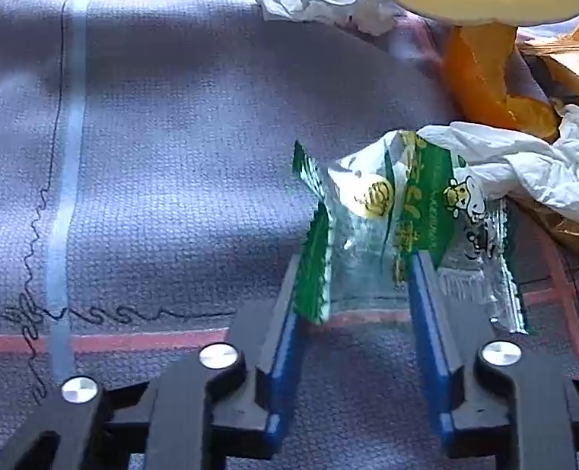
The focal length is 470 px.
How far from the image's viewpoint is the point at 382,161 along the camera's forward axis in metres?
0.134

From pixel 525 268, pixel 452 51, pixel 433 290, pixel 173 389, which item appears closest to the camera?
pixel 173 389

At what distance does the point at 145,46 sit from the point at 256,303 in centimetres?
11.7

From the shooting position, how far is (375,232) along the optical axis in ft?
0.425

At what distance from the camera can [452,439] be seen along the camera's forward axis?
68 mm

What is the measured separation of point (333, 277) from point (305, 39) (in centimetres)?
10.5

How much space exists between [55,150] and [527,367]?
0.147 meters

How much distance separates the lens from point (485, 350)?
0.078 meters

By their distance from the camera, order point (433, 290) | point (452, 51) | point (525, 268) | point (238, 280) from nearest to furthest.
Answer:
point (433, 290)
point (238, 280)
point (525, 268)
point (452, 51)

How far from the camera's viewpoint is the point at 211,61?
0.558 feet

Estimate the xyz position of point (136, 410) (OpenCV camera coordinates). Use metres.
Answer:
(-0.028, 0.032, 0.077)

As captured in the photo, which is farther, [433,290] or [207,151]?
[207,151]

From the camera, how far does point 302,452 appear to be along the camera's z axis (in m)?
0.111

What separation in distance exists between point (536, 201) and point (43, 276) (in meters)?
0.157

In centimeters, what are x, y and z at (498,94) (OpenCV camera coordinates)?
(8.2, -5.4, 16.5)

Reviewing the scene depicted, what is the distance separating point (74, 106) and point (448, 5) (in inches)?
5.98

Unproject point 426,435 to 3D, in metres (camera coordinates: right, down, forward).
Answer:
(0.034, 0.056, 0.115)

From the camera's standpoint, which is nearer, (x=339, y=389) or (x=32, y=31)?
(x=339, y=389)

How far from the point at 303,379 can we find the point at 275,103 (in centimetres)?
10.0

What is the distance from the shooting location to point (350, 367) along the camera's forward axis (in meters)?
0.122

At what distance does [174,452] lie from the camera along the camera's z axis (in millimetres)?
63

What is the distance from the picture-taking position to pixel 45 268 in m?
0.117

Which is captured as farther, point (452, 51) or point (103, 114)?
point (452, 51)
